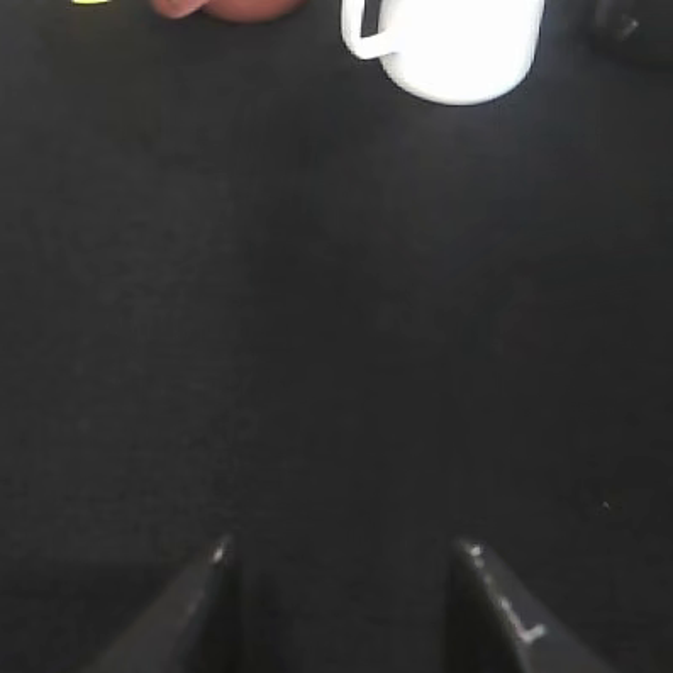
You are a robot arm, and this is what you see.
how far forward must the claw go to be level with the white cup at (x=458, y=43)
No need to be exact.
about 35cm
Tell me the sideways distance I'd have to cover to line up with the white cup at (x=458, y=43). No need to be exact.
6cm right
